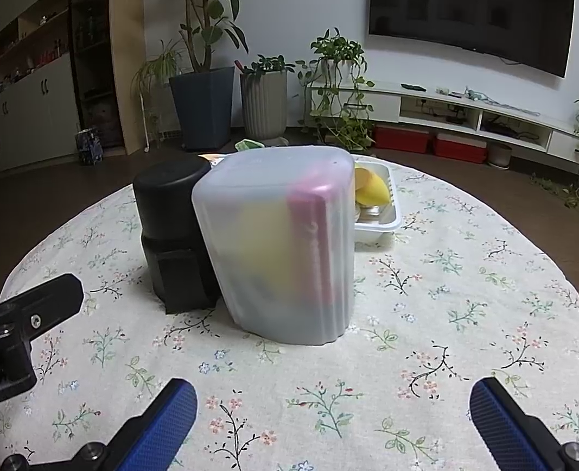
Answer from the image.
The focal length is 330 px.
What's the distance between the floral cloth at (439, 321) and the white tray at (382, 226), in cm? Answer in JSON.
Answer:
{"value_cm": 11.2}
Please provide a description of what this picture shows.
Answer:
A frosted translucent container, a black object and a white tray stand on a table covered with a floral cloth, with potted plants, a low white cabinet and a dark screen in the background.
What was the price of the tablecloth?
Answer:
The photo cannot show that.
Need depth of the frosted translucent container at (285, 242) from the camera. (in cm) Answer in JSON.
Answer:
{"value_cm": 20.0}
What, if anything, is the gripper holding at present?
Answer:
Nothing.
